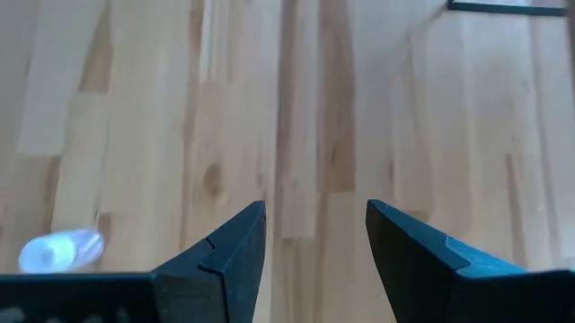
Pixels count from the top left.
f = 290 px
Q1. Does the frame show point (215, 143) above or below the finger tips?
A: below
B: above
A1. B: above

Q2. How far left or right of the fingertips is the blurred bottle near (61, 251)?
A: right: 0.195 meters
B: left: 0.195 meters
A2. B: left: 0.195 meters

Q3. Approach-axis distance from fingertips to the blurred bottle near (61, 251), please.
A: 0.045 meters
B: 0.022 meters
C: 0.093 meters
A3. C: 0.093 meters

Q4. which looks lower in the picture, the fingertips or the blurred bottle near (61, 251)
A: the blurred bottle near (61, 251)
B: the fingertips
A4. A: the blurred bottle near (61, 251)

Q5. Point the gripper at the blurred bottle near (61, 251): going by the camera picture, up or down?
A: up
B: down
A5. B: down

